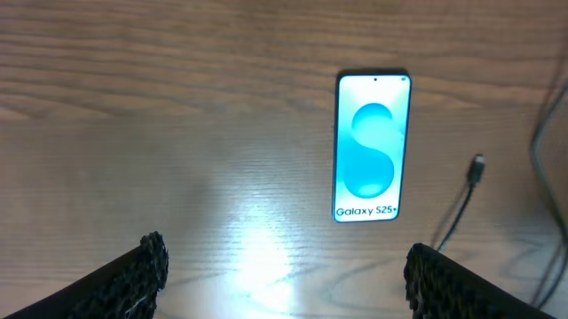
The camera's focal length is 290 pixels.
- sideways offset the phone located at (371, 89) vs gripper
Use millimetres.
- right by 83 mm
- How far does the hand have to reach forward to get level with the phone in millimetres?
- 210 mm
